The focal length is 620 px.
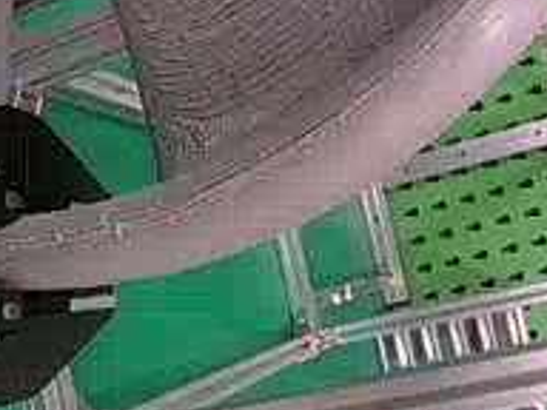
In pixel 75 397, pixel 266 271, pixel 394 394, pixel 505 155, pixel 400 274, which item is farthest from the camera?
pixel 400 274

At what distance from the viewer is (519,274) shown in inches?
39.05

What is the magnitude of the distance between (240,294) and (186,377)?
0.13m

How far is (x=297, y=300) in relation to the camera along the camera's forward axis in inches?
26.01

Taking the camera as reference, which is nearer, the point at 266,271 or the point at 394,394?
the point at 394,394

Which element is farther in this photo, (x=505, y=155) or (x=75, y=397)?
(x=505, y=155)

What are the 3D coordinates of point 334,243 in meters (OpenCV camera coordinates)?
(0.087, 0.054, 0.858)

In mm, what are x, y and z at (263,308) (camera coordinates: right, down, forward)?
(-8, 102, 600)

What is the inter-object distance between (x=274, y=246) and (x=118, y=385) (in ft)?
1.04

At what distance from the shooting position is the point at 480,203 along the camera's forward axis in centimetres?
102.2

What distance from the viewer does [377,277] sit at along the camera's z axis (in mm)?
998

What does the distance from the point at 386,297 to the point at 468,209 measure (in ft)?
0.68

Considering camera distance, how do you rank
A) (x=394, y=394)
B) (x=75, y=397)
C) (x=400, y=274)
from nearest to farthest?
1. (x=394, y=394)
2. (x=75, y=397)
3. (x=400, y=274)

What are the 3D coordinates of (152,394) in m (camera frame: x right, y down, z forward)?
(-0.077, 0.122, 0.402)

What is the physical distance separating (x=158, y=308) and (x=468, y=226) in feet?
2.37

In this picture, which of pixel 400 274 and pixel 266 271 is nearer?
pixel 266 271

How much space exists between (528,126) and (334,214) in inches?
14.23

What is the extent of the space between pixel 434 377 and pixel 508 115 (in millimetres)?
874

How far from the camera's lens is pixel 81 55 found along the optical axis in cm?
31.5

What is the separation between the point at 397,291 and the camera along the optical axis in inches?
40.89

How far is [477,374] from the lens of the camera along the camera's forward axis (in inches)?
9.02

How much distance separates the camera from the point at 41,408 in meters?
0.30

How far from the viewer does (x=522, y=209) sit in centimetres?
99.3
